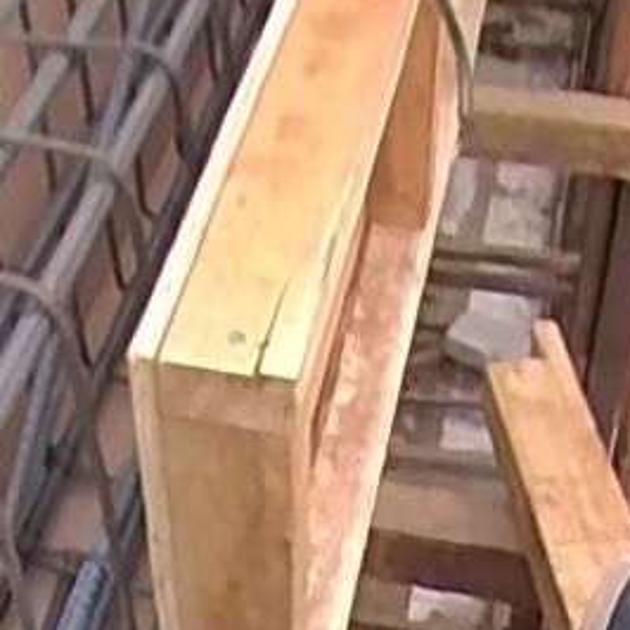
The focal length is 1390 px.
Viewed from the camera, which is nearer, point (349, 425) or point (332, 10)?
point (332, 10)

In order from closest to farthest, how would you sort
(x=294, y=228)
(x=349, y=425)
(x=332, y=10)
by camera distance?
(x=294, y=228) < (x=332, y=10) < (x=349, y=425)

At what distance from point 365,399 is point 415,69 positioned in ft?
0.884

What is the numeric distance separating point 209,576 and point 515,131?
916 millimetres

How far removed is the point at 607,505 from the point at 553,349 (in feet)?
0.712

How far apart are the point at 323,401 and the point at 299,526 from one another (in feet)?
1.435

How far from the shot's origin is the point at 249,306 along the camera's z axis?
57.6 cm

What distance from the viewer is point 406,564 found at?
1007 mm

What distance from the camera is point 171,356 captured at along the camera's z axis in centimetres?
55.6

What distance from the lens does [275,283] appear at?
0.583m

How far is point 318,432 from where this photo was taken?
1019 mm

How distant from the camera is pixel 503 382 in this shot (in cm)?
108.1

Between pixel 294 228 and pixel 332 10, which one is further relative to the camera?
pixel 332 10

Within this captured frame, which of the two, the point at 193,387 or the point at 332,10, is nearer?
the point at 193,387

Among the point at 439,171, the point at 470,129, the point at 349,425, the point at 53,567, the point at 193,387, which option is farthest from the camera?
the point at 470,129

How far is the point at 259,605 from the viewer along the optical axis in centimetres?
64.6

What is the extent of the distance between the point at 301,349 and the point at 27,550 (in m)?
0.441

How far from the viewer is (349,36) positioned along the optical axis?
2.478ft

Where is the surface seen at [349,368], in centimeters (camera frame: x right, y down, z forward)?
(2.6, 4.1, 106.3)

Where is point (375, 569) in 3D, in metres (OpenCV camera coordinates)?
(0.045, 0.190, 1.025)

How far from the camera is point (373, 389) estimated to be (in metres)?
1.061

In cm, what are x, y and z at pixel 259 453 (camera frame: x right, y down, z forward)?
(-2.3, 5.8, 57.9)

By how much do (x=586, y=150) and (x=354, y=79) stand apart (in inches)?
29.87
